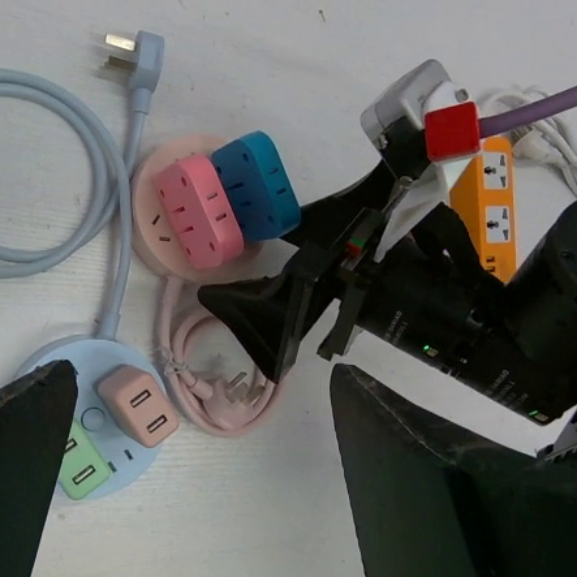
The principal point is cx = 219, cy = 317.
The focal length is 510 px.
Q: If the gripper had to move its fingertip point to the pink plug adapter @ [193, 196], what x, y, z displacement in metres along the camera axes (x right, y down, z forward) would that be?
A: (-0.009, -0.085, 0.137)
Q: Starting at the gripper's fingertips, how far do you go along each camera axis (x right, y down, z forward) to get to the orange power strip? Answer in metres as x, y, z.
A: (0.246, -0.129, 0.315)
